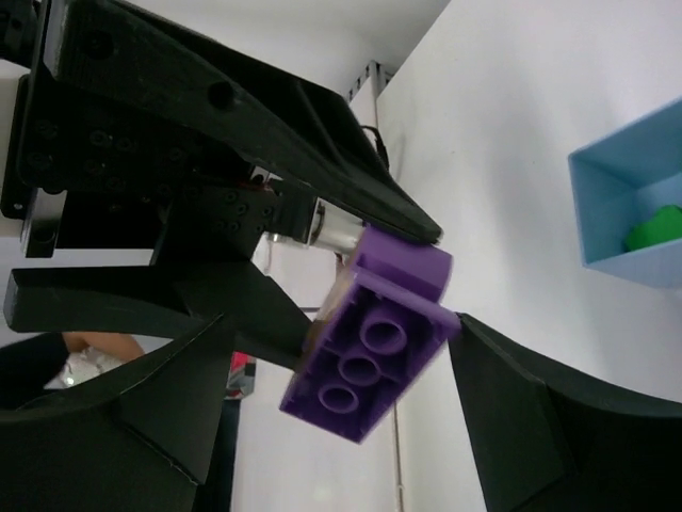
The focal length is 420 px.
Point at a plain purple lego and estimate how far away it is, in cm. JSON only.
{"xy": [379, 328], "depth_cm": 12.4}
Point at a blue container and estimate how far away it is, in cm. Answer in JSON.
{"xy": [626, 175], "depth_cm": 26.2}
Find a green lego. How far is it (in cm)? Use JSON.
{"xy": [664, 228], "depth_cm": 23.1}
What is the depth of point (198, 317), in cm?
15.5
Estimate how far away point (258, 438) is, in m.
0.834
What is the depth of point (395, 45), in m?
0.718
